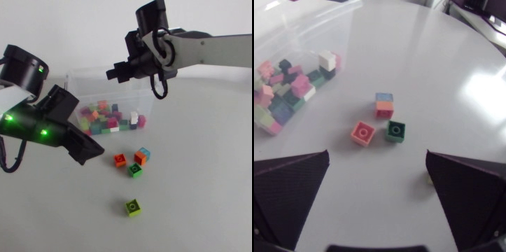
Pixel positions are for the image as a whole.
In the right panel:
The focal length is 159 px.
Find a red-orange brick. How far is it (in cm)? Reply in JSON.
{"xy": [362, 132], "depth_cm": 27.1}
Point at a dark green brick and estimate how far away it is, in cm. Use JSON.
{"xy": [395, 130], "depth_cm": 28.1}
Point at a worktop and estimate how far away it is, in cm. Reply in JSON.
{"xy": [460, 84], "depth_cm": 39.8}
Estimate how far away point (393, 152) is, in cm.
27.4
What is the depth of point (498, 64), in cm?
52.4
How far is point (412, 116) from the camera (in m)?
0.319
